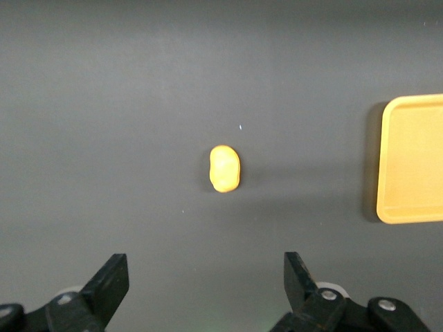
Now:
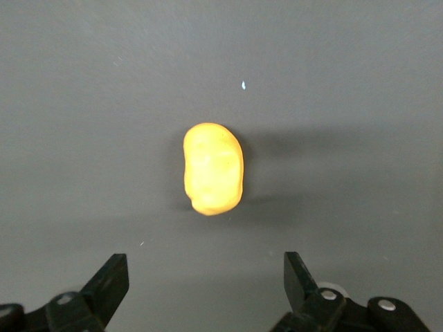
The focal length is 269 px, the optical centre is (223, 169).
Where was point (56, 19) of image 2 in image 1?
[153, 96]
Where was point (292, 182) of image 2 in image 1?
[265, 175]
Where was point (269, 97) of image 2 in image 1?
[253, 133]
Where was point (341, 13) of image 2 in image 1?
[286, 95]
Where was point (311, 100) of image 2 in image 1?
[274, 135]
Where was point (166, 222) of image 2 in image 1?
[199, 196]
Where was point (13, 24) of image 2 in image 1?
[134, 99]
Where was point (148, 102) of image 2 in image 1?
[194, 135]
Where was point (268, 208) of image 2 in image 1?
[253, 189]
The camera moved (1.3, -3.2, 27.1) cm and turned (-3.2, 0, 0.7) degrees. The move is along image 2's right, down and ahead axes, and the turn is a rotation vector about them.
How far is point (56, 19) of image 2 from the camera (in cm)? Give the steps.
Match in image 1: (153, 96)
Lens distortion: small
Corrected for the turn = (153, 96) rotated by (3.2, 0, -0.7) degrees = (151, 80)
Disparity in x = 151 - 56 = 95 px
Pixels from centre = 151 - 223 = -72 px
Depth = (focal length · move right - pixels from centre · move ahead) / disparity = (269 · 1.3 - (-72) · 27.1) / 95 = (349.7 - (-1951.2)) / 95 = 2300.9 / 95 = 24.2 cm
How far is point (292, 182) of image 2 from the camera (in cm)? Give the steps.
Match in image 1: (265, 175)
Lens distortion: small
Corrected for the turn = (265, 175) rotated by (3.2, 0, -0.7) degrees = (265, 159)
Disparity in x = 265 - 292 = -27 px
Pixels from centre = 265 - 223 = 42 px
Depth = (focal length · move right - pixels from centre · move ahead) / disparity = (269 · 1.3 - 42 · 27.1) / (-27) = (349.7 - 1138.2) / (-27) = -788.5 / (-27) = 29.2 cm
